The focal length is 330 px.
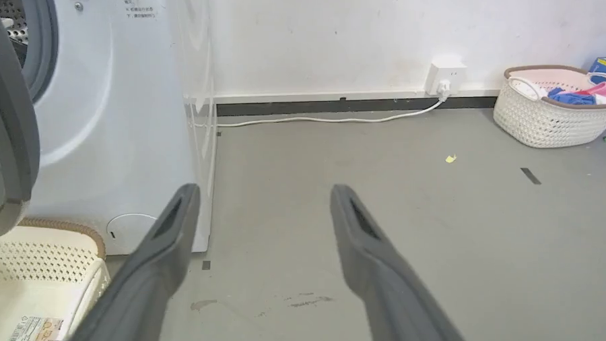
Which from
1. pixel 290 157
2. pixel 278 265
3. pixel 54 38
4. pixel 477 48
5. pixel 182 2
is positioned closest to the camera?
pixel 54 38

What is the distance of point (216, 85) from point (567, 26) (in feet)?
3.394

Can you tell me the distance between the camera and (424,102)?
110.8 centimetres

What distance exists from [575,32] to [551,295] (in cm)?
82.4

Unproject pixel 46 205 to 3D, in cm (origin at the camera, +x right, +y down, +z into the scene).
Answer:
(-40.6, 5.5, 46.6)

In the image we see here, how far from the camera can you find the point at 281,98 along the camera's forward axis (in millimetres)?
1015

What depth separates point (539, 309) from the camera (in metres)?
0.619

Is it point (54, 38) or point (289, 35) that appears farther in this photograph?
point (289, 35)

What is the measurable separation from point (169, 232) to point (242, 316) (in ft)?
1.714

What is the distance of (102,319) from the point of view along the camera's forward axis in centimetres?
6.0

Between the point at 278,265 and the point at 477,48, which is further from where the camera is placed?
the point at 477,48

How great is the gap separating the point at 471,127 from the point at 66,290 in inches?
44.44

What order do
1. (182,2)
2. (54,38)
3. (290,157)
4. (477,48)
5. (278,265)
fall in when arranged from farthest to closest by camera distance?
(477,48)
(290,157)
(278,265)
(182,2)
(54,38)

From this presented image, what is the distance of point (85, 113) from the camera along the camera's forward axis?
398mm

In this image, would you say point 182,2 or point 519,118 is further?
point 519,118

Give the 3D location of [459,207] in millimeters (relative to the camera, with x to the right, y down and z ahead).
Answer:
(353, 86, 801)

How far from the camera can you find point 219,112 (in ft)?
3.325

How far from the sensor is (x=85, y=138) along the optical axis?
40.6 centimetres

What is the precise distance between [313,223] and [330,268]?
11.5 cm

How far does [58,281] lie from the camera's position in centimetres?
53.0

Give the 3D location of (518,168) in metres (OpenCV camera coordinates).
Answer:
(0.555, -0.004, 0.929)

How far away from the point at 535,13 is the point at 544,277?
2.417 feet

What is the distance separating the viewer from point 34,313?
1.614 feet
